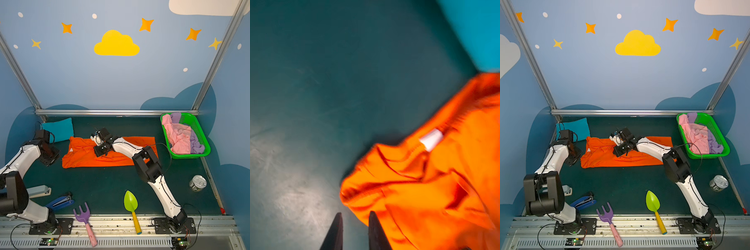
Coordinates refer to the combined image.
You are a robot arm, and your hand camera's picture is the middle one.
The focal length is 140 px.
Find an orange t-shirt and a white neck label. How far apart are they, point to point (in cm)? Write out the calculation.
Orange t-shirt: at (439, 195), depth ≈ 19.7 cm
White neck label: at (431, 139), depth ≈ 18.4 cm
Offset across the image ≈ 7.6 cm
Depth offset = 19.7 - 18.4 = 1.3 cm
Total distance = √(offset across the image² + depth offset²) = √(7.6² + 1.3²) = 7.7 cm
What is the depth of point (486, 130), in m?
0.188
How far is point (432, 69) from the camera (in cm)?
17.0
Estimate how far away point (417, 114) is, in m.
0.179
